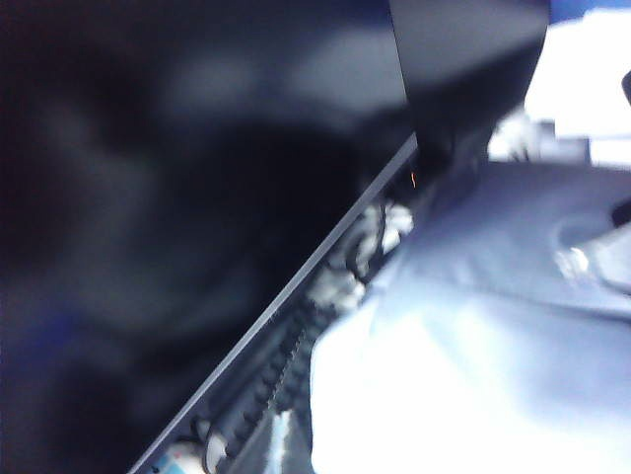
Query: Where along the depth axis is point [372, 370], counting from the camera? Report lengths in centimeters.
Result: Depth: 36.9 centimeters.
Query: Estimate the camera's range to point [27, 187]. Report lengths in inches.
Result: I'd say 10.3 inches.
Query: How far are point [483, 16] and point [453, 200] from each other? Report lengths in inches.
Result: About 10.7 inches apart.
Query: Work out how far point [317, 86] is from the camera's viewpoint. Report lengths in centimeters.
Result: Looks like 41.8 centimeters.
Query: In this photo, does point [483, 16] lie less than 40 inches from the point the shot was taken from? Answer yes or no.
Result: yes
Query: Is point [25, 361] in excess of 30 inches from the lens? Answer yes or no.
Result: no
